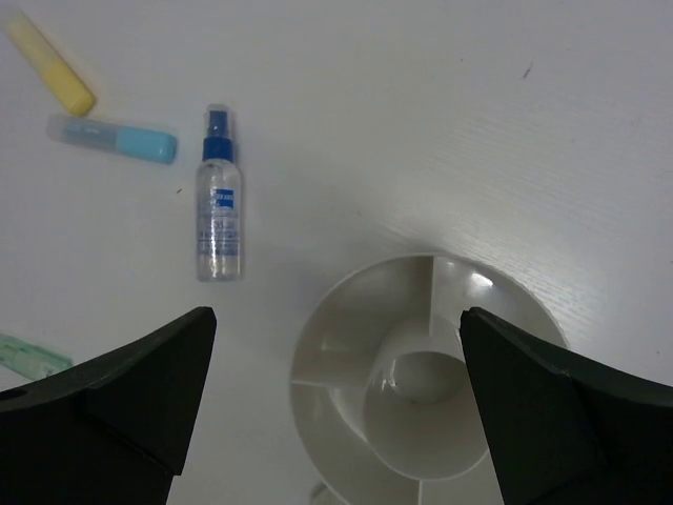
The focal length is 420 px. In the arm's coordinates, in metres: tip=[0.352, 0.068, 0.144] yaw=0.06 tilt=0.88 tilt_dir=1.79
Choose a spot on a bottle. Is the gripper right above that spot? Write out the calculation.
Bottle: pixel (218, 176)
Going straight down, the gripper lands at: (380, 287)
Offset right in the image ≈ -0.119 m
Offset up in the image ≈ 0.084 m
Image right, in the arm's axes = (cos(yaw), sin(yaw)) = (cos(0.06), sin(0.06)) = (0.998, 0.060)
Image up, in the arm's axes = (-sin(yaw), cos(yaw)) = (-0.060, 0.998)
Move = offset right × image right + offset up × image up = -0.119 × (0.998, 0.060) + 0.084 × (-0.060, 0.998) = (-0.124, 0.077) m
Target = tip + move = (0.352, 0.068) + (-0.124, 0.077) = (0.228, 0.145) m
Length of the move = √((-0.124)² + 0.077²) = 0.146 m
Lined up (within 0.02 m)? 0.146 ≥ 0.02, so no
